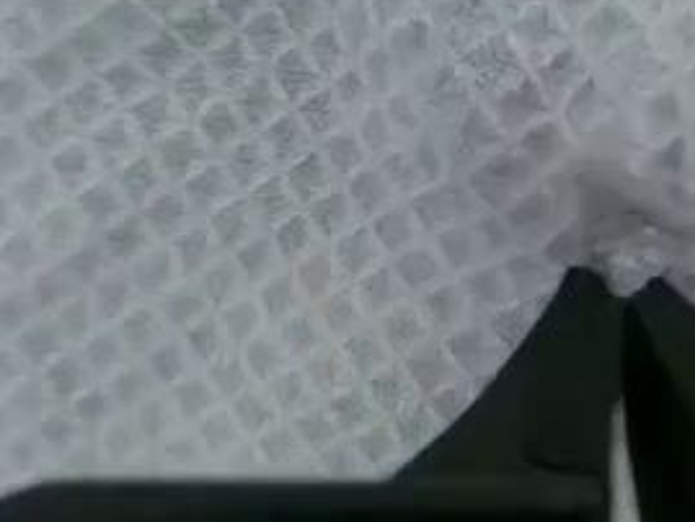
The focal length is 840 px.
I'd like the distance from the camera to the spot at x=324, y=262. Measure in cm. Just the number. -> 13.0
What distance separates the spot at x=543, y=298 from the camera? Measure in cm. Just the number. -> 12.3
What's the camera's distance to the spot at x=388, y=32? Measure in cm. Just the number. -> 11.7
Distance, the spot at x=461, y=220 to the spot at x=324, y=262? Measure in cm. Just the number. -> 2.2
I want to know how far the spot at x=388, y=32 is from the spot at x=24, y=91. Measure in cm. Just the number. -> 5.2
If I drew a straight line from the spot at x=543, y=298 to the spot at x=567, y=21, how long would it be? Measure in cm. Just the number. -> 4.1
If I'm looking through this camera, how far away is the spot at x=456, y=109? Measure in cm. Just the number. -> 11.7
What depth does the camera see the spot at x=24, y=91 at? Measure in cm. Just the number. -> 12.9
